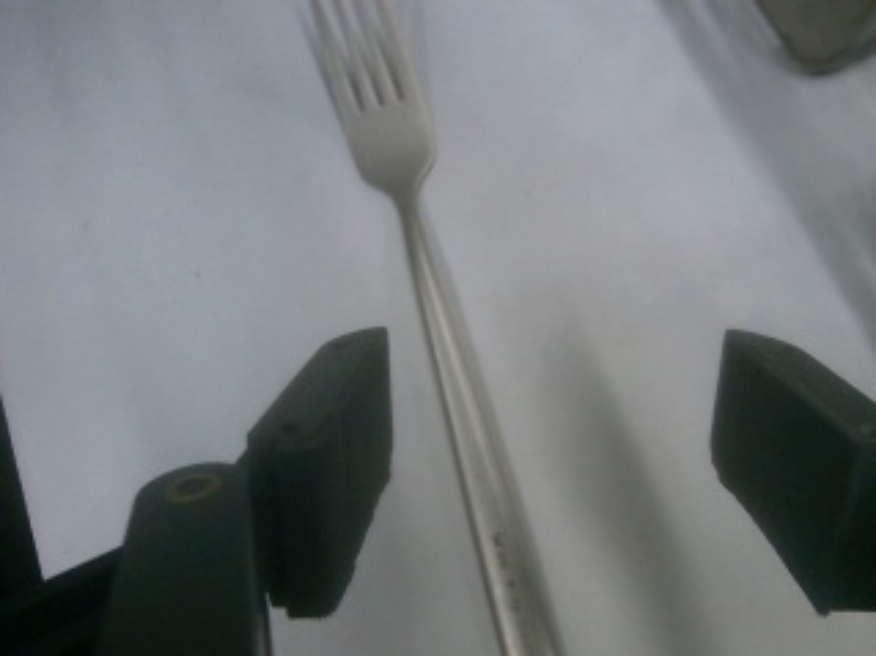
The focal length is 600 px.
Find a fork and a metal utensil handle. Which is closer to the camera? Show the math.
Fork: pixel (377, 94), depth ≈ 17.2 cm
Metal utensil handle: pixel (517, 599), depth ≈ 14.5 cm
Compare the depths: 14.5 < 17.2
Answer: metal utensil handle
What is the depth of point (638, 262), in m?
0.158
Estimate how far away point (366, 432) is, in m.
0.084
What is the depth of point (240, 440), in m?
0.156
